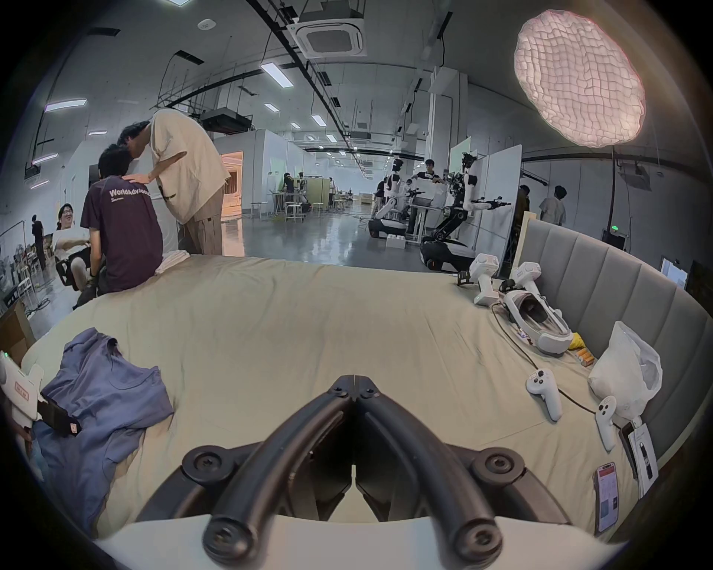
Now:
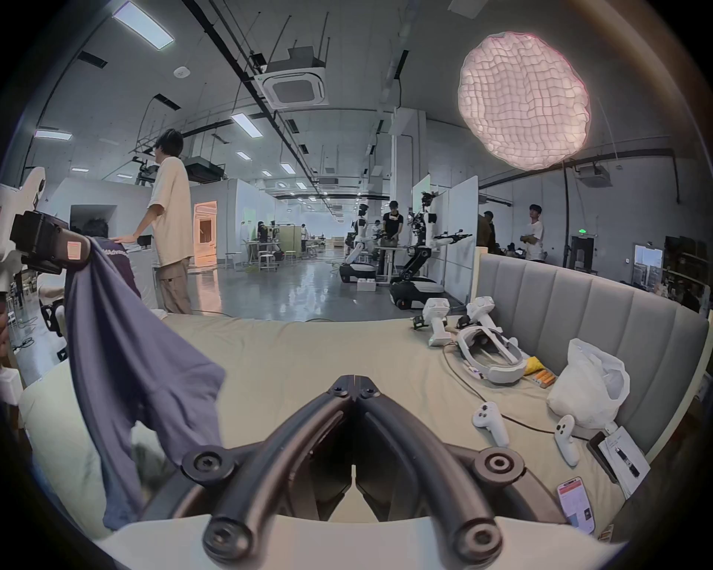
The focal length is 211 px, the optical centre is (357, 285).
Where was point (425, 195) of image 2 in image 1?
[466, 156]
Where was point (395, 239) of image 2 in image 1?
[429, 198]
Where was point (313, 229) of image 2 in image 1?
[341, 185]
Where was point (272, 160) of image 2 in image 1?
[302, 112]
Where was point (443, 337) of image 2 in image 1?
[491, 296]
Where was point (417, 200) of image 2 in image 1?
[456, 161]
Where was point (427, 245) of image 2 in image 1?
[464, 207]
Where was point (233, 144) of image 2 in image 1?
[261, 95]
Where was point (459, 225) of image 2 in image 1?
[498, 192]
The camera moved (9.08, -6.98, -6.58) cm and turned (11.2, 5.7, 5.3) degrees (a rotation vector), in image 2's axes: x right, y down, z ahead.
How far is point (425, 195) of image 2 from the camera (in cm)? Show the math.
Same point in image 1: (466, 156)
Lens distortion: too large to triangulate
Depth by eye ≈ 251.2 cm
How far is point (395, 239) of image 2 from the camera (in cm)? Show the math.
Same point in image 1: (429, 198)
Lens distortion: too large to triangulate
Depth by eye ≈ 408.2 cm
